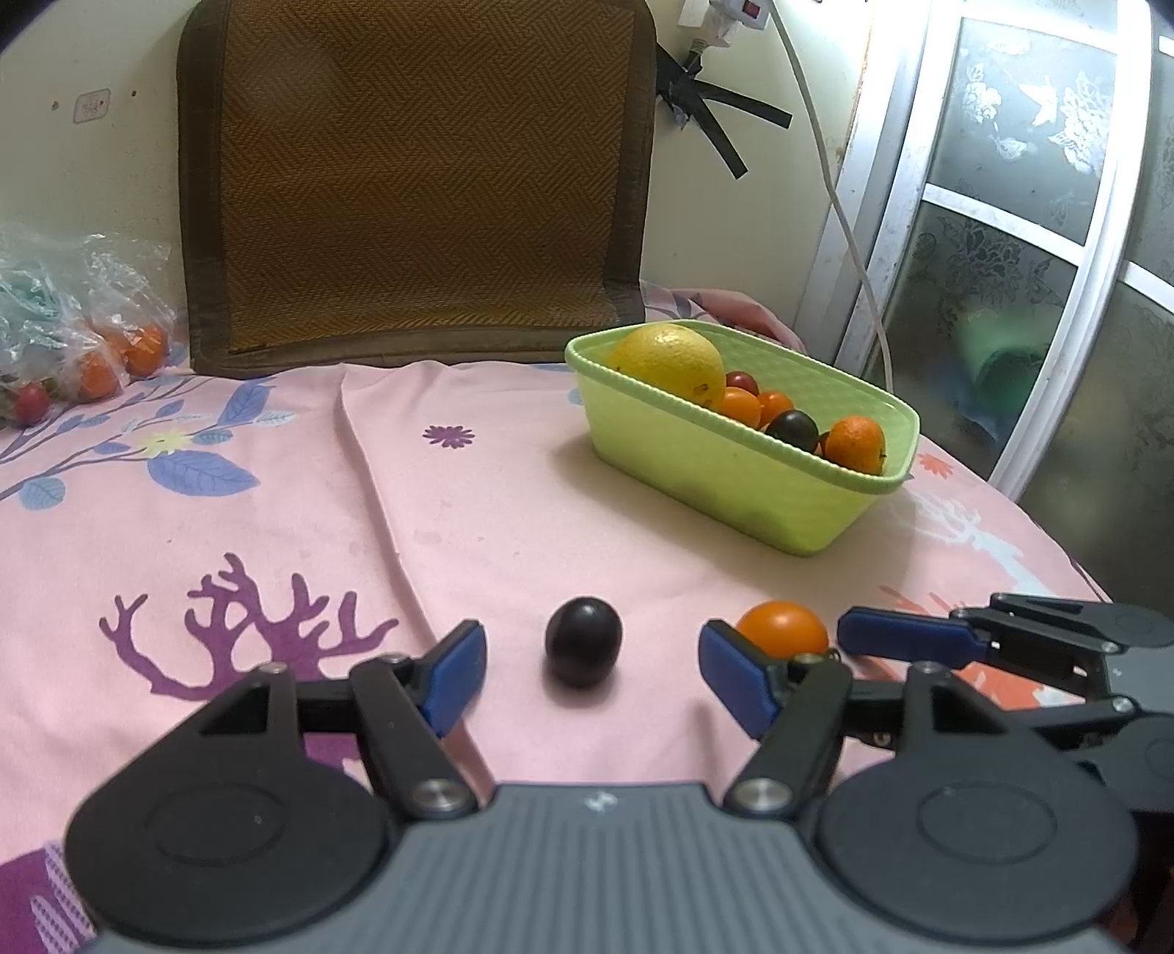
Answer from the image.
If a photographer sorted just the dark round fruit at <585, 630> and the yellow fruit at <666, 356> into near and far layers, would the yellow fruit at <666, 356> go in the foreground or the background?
the background
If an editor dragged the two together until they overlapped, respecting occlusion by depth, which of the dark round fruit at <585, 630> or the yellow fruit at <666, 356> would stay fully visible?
the dark round fruit
